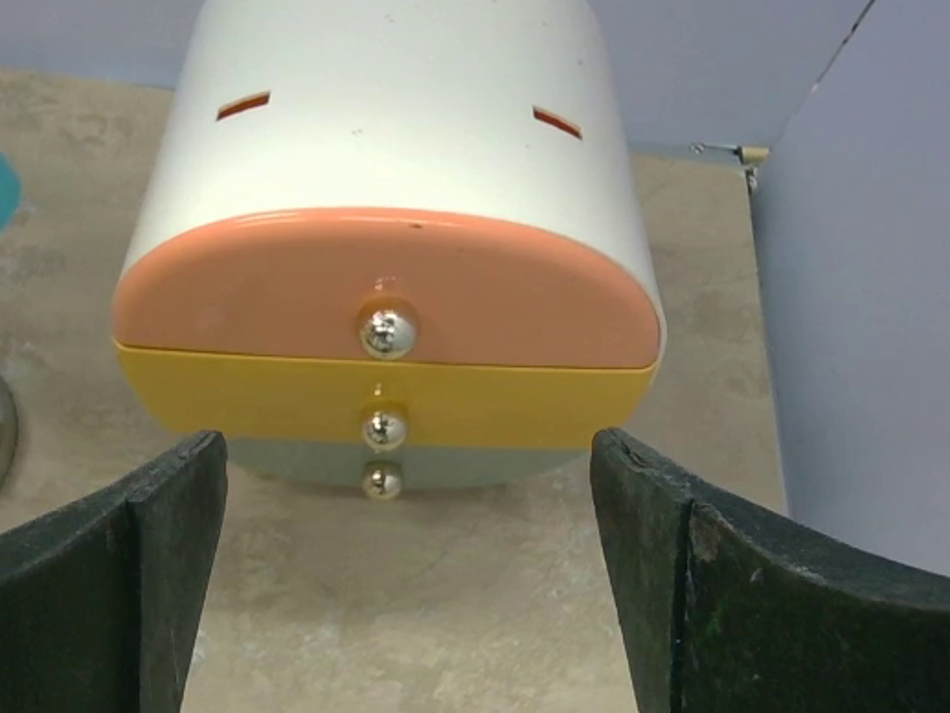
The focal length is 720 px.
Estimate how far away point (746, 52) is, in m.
0.54
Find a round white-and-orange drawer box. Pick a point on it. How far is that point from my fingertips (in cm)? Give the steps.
Where the fingertips would meet: pixel (403, 444), depth: about 15.0 cm
Round white-and-orange drawer box: pixel (386, 271), depth: about 24.0 cm
Ahead = object depth - fingertip depth = 24.0 - 15.0 = 9.0 cm
Right of the fingertips: about -0.6 cm
Down from the fingertips: about -4.8 cm
Total distance = sqrt(ahead^2 + right^2 + down^2) = sqrt(9.0^2 + (-0.6)^2 + (-4.8)^2) = 10.2 cm
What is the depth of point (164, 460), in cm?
13.0
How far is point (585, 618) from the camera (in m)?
0.42
